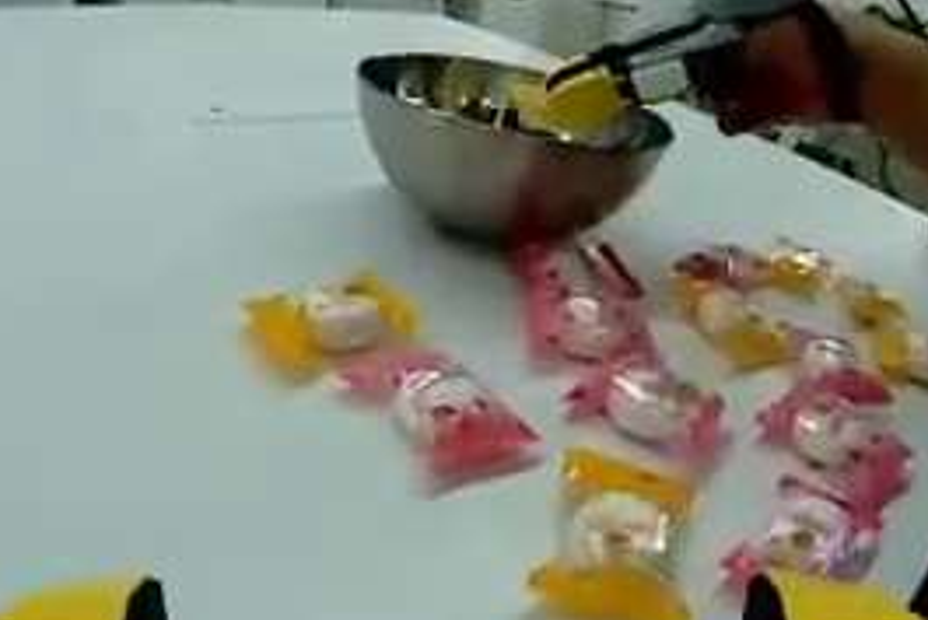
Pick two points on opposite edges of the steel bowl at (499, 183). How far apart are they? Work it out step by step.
Real size: about 16.1 cm
Edge pixels: (365, 128), (647, 181)
Apparent size = sqrt((647 - 365)^2 + (181 - 128)^2) = 287 px
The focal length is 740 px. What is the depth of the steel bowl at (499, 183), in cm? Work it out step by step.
Depth = focal length * real size / apparent size = 740 * 16.1 / 287 = 41.5 cm
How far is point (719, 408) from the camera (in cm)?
29.7
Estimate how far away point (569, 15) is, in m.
3.597
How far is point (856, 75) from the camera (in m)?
0.384
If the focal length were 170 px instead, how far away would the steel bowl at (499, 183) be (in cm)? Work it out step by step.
Depth = focal length * real size / apparent size = 170 * 16.1 / 287 = 9.5 cm
